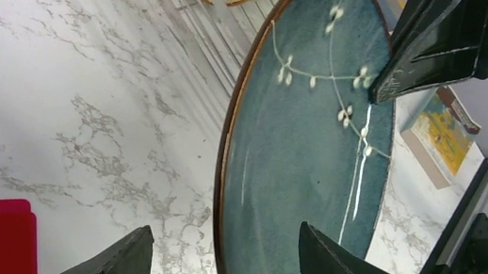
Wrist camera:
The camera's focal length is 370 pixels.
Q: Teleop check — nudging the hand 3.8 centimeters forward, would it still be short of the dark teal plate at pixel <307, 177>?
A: Yes.
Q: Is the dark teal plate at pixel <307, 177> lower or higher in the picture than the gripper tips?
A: In the picture, the dark teal plate at pixel <307, 177> appears higher than the gripper tips.
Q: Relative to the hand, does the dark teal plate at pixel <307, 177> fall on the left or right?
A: Should be right.
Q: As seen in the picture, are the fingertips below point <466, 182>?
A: Yes.
